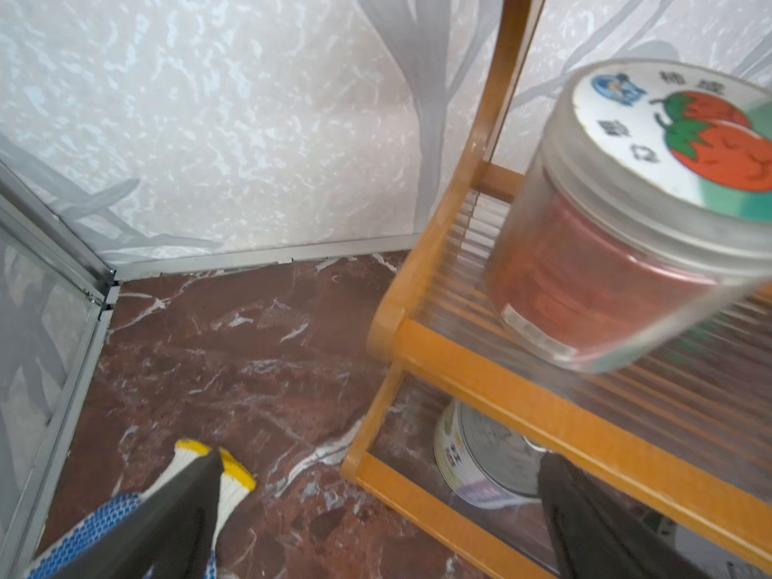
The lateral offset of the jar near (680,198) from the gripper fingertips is 7.1 centimetres to the right.
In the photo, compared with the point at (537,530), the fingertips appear higher.
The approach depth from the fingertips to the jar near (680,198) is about 1.4 centimetres.
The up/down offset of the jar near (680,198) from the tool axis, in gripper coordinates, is 7.1 centimetres up.
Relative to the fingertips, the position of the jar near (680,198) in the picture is higher.
